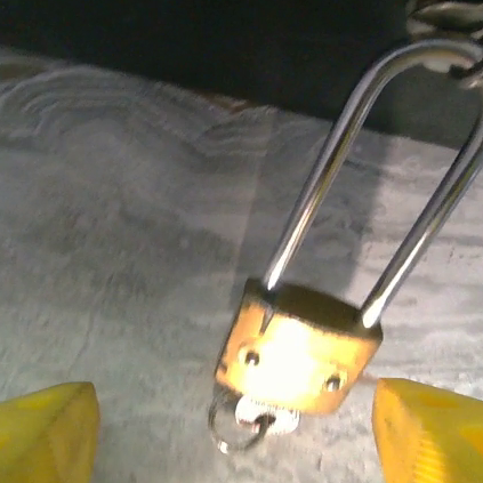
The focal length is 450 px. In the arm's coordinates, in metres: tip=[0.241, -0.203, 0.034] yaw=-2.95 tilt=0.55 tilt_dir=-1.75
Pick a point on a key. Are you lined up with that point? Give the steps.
Key: at (250, 425)
Going straight down, the gripper lands at: (225, 394)
Error right in the picture ≈ 0.009 m
Error up in the picture ≈ -0.012 m
Picture right, in the arm's axes = (cos(yaw), sin(yaw)) = (cos(-2.95), sin(-2.95)) = (-0.982, -0.190)
Picture up, in the arm's axes = (-sin(yaw), cos(yaw)) = (0.190, -0.982)
Move = error right × picture right + error up × picture up = 0.009 × (-0.982, -0.190) + (-0.012) × (0.190, -0.982) = (-0.011, 0.010) m
Goal = tip + move = (0.241, -0.203) + (-0.011, 0.010) = (0.230, -0.193) m
Length of the move = √((-0.011)² + 0.010²) = 0.015 m
Lined up (within 0.02 m)? 0.015 < 0.02, so yes
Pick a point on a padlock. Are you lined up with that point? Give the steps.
Padlock: at (300, 352)
Going straight down, the gripper lands at: (225, 394)
Error right in the picture ≈ 0.013 m
Error up in the picture ≈ 0.011 m
Picture right, in the arm's axes = (cos(yaw), sin(yaw)) = (cos(-2.95), sin(-2.95)) = (-0.982, -0.190)
Picture up, in the arm's axes = (-sin(yaw), cos(yaw)) = (0.190, -0.982)
Move = error right × picture right + error up × picture up = 0.013 × (-0.982, -0.190) + 0.011 × (0.190, -0.982) = (-0.011, -0.013) m
Goal = tip + move = (0.241, -0.203) + (-0.011, -0.013) = (0.230, -0.216) m
Length of the move = √((-0.011)² + (-0.013)²) = 0.017 m
Lined up (within 0.02 m)? 0.017 < 0.02, so yes
